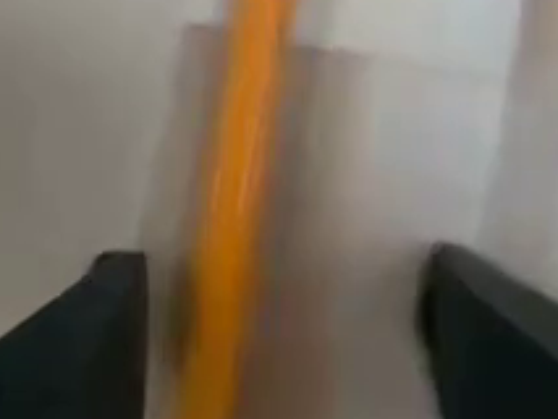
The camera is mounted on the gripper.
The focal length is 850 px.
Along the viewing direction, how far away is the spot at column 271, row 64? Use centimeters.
10.2 cm

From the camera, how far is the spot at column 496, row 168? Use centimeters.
10.6 cm

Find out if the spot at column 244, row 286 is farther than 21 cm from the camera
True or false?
False

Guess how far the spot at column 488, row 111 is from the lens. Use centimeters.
10.5 cm

